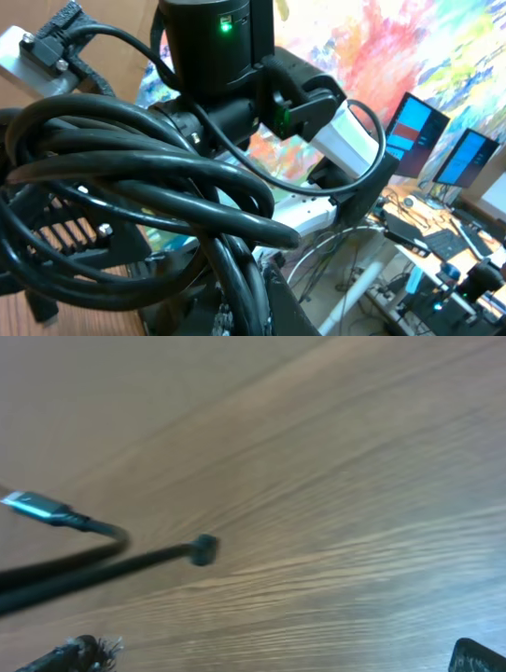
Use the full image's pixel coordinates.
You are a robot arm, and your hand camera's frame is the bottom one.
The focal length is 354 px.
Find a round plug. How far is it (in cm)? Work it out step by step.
Pixel: (202, 550)
Endpoints: (203, 534), (203, 566)
Size in the image = 566 - 534 = 32 px
Actual size ≈ 4.9 cm
Depth = focal length × actual size / size in the image = 354 × 4.9 / 32 = 54.2 cm
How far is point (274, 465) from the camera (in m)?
0.521
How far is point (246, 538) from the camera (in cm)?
48.9
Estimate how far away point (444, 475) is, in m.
0.378
